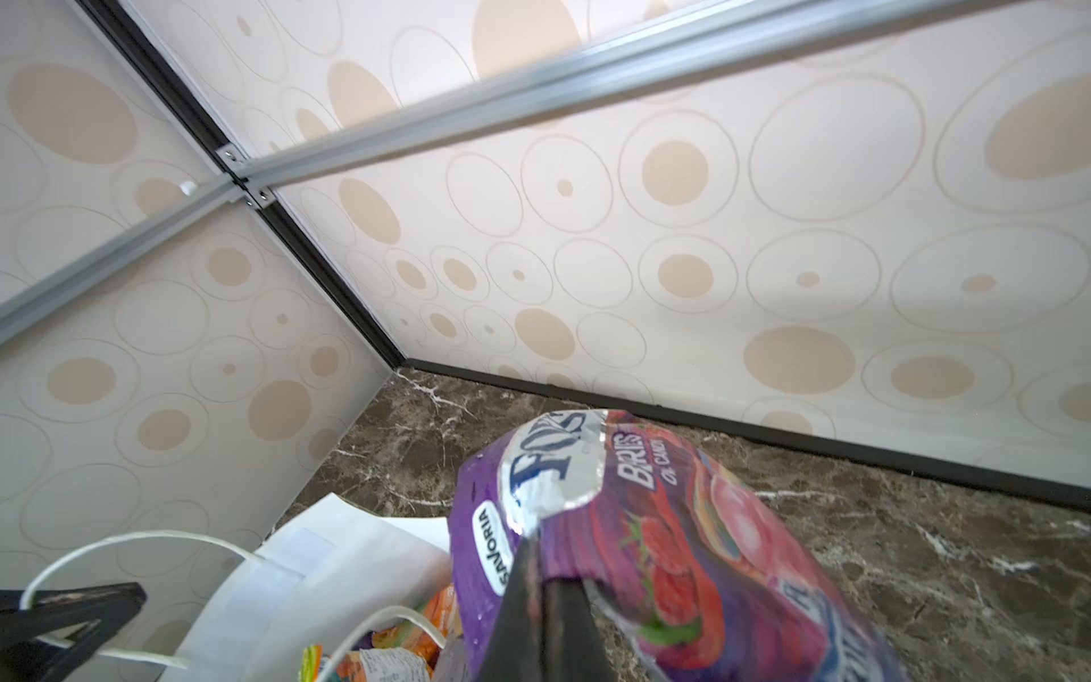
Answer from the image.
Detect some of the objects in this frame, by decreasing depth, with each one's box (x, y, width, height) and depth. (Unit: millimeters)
orange snack package: [372, 584, 89, 85], 368 mm
white paper bag: [160, 494, 291, 188], 328 mm

